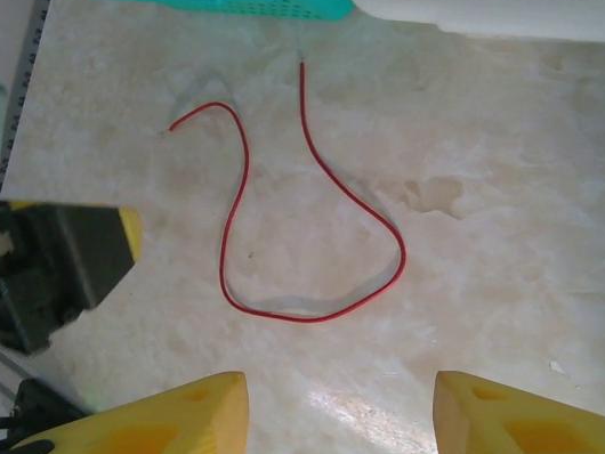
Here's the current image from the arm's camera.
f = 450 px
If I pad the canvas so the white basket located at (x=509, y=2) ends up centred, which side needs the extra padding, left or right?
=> right
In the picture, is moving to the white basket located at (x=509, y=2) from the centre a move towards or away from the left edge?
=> away from
